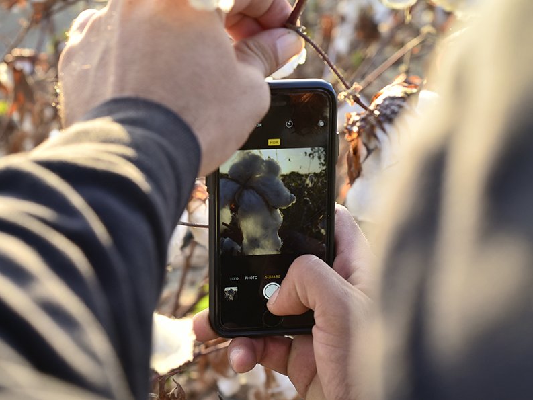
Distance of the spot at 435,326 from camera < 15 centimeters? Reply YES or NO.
NO
